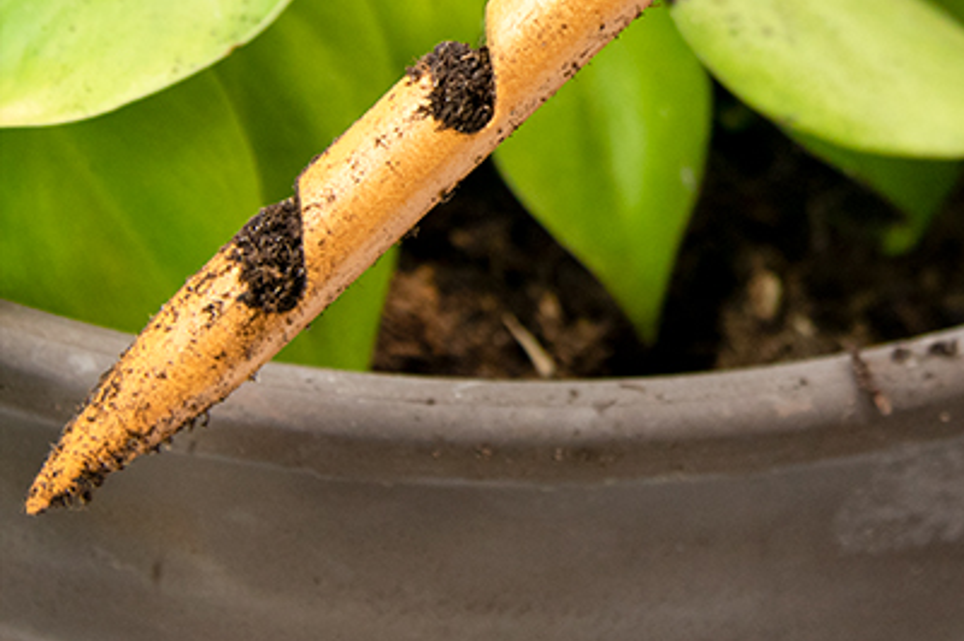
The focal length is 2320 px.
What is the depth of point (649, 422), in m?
0.29
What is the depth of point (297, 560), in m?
0.30
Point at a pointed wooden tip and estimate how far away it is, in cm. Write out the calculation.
Position in the image: (165, 379)
Endpoints: (27, 514), (263, 215)
Size in the image = sqrt((263 - 27)^2 + (514 - 215)^2) = 381 px
Real size: about 4.4 cm
Depth = focal length * real size / size in the image = 2320 * 4.4 / 381 = 26.8 cm
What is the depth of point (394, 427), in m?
0.29
